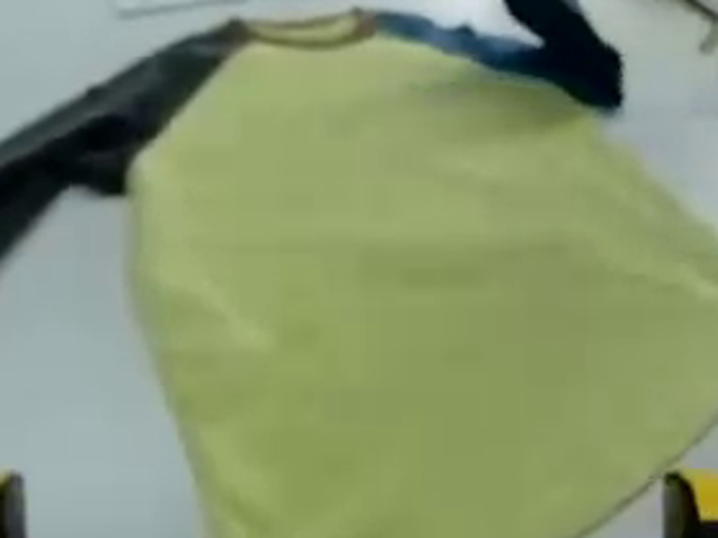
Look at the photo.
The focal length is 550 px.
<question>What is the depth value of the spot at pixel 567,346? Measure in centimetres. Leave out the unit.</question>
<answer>25.3</answer>
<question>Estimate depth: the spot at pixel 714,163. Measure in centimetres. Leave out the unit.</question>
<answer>41.0</answer>
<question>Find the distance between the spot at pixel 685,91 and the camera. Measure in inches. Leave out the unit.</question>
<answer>19.9</answer>
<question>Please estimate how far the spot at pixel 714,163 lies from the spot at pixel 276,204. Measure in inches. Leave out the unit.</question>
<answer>15.3</answer>
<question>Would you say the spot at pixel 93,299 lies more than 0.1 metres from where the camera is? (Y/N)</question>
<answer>Y</answer>
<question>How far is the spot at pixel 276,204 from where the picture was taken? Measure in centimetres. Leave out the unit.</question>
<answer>28.5</answer>
